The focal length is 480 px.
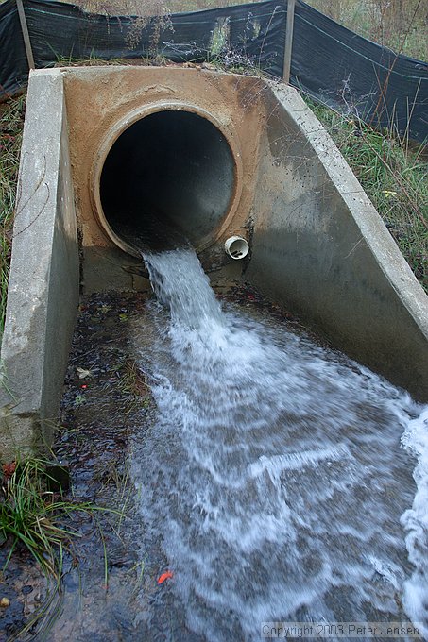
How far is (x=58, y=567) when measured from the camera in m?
2.34

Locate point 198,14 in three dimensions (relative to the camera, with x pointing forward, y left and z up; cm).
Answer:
(587, 18, 372)

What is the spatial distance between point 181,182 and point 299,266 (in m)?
2.62

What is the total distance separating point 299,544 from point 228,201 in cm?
394

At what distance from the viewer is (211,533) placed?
8.65ft

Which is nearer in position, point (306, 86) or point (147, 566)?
point (147, 566)

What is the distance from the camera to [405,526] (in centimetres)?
275

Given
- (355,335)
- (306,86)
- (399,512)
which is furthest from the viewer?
(306,86)

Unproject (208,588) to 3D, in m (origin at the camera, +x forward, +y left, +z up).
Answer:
(2.34, 0.03, -1.29)

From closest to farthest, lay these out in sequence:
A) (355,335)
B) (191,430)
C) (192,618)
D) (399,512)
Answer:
(192,618) < (399,512) < (191,430) < (355,335)

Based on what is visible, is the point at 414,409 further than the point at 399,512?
Yes

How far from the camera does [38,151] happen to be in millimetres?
3961

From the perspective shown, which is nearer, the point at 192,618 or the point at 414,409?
the point at 192,618

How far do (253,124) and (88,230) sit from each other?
215 centimetres

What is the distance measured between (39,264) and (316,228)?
2571mm

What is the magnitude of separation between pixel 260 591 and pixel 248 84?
15.7 ft

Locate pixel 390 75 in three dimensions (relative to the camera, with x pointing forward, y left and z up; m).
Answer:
(5.92, -2.16, 3.01)

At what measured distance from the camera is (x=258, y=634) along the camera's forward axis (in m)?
2.17

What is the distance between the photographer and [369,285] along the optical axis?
3957 millimetres

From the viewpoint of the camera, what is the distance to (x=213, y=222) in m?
5.80

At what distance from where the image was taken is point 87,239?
502 cm

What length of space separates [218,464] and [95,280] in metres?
2.77

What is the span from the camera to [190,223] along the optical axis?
626 cm
